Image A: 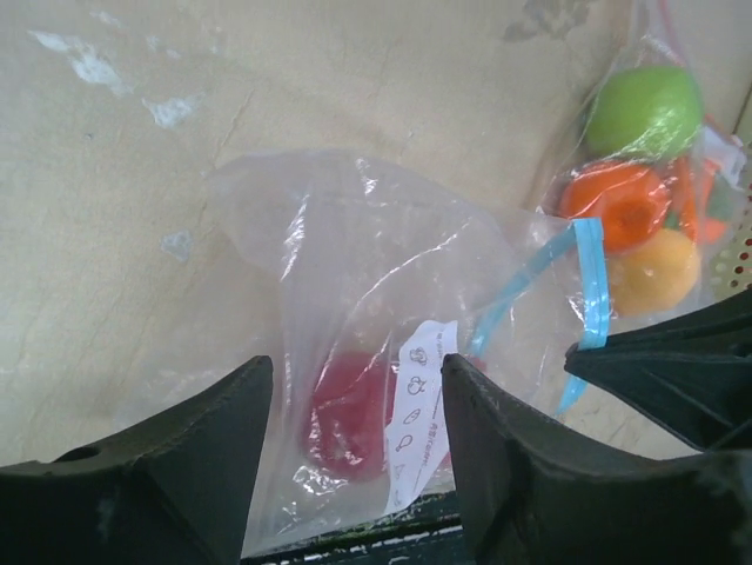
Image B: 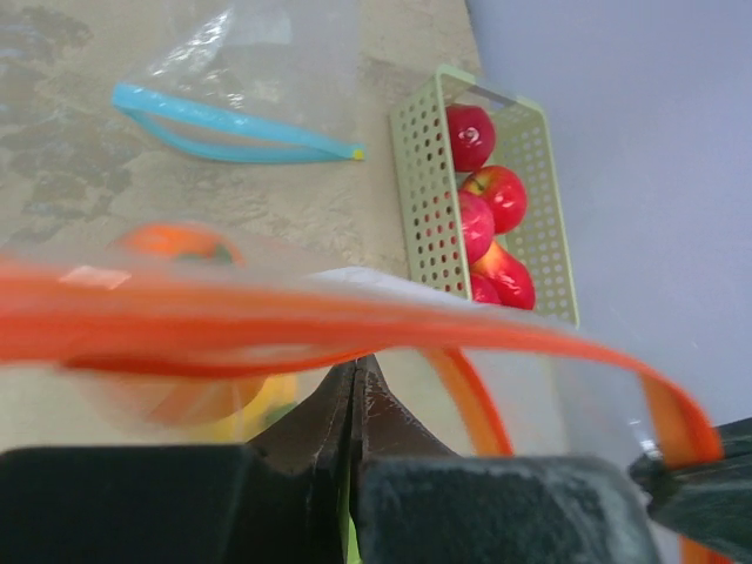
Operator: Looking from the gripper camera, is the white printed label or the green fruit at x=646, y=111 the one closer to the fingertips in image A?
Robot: white printed label
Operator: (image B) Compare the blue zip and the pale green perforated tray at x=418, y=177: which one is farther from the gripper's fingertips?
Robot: pale green perforated tray
